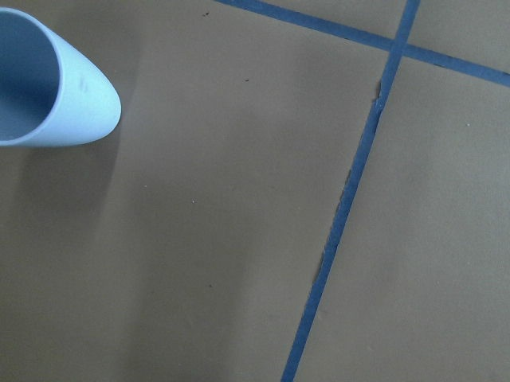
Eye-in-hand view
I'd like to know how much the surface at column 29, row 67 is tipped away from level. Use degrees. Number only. 83
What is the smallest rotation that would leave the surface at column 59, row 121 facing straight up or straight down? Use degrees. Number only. 86
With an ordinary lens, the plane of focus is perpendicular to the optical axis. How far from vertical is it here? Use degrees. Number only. 86
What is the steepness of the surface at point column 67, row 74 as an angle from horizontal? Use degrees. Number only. 90
